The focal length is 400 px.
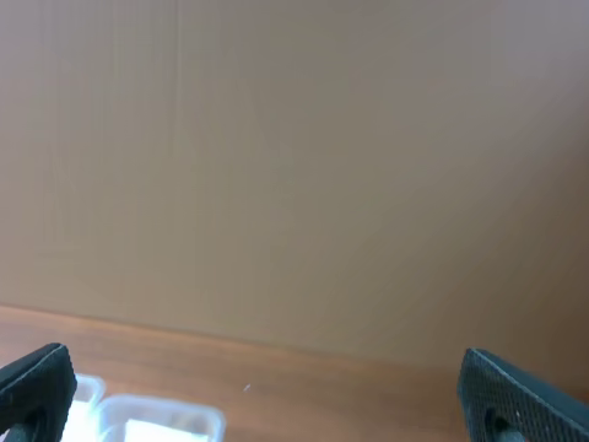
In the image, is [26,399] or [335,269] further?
[335,269]

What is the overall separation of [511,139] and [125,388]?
62.1cm

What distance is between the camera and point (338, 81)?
523 mm

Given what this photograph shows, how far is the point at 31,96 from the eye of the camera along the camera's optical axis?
55.4cm

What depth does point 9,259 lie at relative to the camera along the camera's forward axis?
0.661m

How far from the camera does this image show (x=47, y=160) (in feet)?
1.935

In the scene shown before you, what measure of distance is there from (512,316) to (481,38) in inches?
15.75

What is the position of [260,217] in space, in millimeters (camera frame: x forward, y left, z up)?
(597, 52, 5)

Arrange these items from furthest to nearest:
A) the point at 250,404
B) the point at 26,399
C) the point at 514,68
the point at 250,404
the point at 514,68
the point at 26,399

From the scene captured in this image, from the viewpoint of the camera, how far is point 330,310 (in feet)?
2.111

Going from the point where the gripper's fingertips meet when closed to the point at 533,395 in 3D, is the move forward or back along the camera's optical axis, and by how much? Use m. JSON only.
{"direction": "back", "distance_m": 0.022}

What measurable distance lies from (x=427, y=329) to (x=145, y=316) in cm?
47.0

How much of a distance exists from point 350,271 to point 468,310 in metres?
0.188

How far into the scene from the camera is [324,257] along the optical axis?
613mm

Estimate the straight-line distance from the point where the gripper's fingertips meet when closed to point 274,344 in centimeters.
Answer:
60.5

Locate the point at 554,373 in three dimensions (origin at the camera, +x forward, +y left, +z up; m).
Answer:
(0.651, -0.406, -0.240)

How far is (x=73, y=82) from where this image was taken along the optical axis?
0.544 meters

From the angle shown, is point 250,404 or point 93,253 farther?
point 93,253

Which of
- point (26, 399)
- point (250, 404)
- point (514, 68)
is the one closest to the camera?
point (26, 399)

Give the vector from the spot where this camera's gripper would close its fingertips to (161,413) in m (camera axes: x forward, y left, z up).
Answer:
(0.304, 0.130, -0.163)

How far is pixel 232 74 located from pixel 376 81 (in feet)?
0.619

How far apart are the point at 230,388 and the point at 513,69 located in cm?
56.5

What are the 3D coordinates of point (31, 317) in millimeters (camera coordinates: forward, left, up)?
(666, 464, -170)

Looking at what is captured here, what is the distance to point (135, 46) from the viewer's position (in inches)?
20.52

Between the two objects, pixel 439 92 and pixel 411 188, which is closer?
pixel 439 92

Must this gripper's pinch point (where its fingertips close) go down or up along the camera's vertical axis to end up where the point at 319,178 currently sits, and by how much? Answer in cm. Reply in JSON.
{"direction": "up", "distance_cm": 9.5}

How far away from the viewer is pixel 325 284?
0.629 metres
